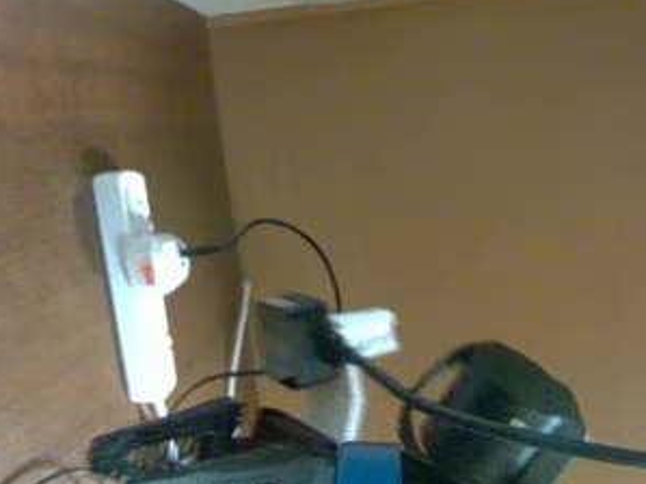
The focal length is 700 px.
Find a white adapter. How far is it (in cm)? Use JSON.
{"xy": [145, 262], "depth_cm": 59.2}
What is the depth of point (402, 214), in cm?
95.7
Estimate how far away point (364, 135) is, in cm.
94.0
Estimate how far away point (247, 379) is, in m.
1.007
